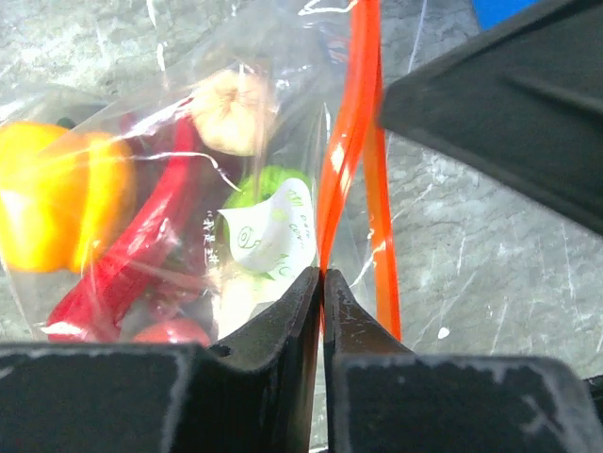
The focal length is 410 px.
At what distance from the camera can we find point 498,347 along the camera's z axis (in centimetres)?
32.6

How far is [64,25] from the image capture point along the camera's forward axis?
0.911 ft

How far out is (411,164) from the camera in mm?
301

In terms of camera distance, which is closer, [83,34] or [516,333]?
[83,34]

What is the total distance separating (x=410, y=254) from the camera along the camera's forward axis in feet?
1.02

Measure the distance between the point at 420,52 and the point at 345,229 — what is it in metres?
0.14

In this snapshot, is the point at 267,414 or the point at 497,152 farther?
the point at 497,152

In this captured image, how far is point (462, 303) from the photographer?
319 mm

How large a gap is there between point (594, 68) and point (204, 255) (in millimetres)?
241

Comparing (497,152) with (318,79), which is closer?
(497,152)

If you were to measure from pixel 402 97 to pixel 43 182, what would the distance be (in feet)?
0.63

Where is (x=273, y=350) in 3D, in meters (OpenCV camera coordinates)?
(-0.005, 0.023, 0.077)

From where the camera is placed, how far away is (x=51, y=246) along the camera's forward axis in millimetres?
222

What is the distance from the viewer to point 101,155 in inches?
9.29

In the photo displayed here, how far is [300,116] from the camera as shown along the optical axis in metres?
0.29

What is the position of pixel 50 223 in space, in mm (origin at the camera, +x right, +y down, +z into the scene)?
(-128, -2, 220)

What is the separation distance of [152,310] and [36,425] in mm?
255

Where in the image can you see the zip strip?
(348, 160)
